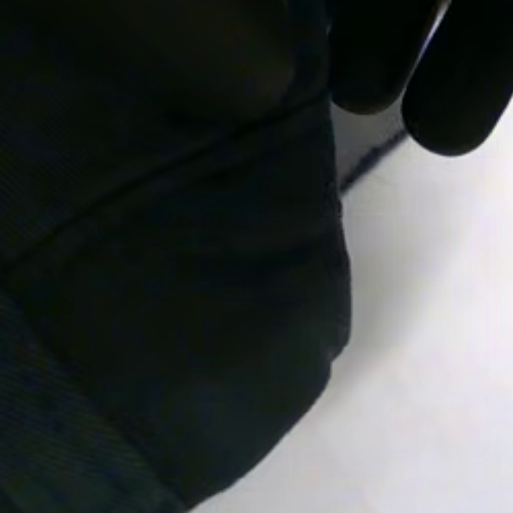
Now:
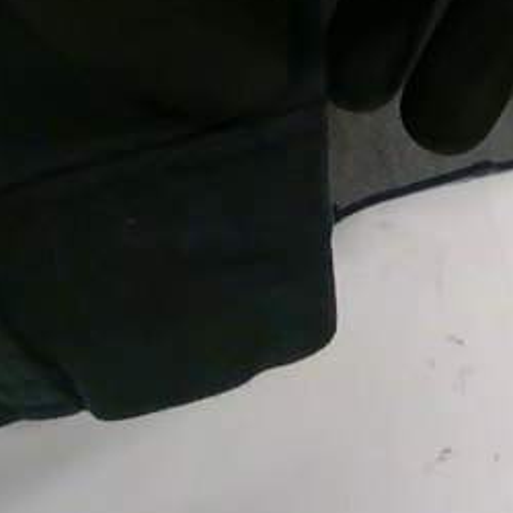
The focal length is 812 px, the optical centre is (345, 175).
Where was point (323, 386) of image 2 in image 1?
out of view
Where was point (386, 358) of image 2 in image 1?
out of view
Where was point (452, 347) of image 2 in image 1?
out of view
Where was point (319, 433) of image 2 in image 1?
out of view
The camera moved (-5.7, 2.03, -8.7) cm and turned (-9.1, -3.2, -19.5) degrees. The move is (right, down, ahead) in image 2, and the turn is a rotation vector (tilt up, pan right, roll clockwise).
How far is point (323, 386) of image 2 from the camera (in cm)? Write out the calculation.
Same point in image 1: out of view, so can't triangulate
Estimated depth ≈ 21.7 cm
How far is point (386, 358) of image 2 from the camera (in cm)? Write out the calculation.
Same point in image 1: out of view, so can't triangulate
Estimated depth ≈ 23.4 cm
